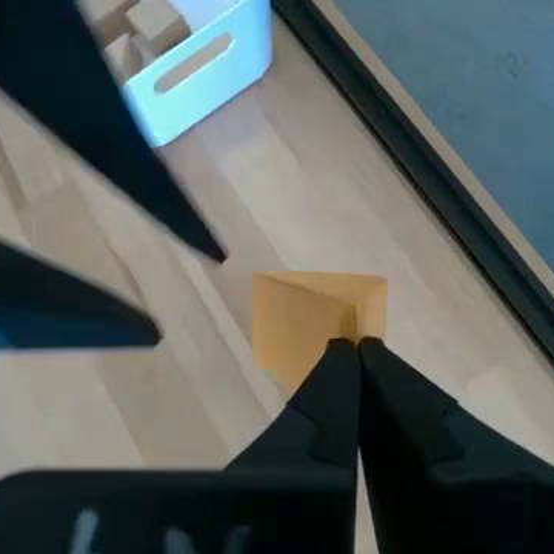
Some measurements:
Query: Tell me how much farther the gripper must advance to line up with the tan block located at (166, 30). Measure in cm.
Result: 28.1 cm
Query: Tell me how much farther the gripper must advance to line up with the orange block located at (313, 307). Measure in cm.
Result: 2.3 cm
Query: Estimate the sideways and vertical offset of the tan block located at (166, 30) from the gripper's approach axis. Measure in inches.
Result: 4.1 in to the left, then 3.7 in up
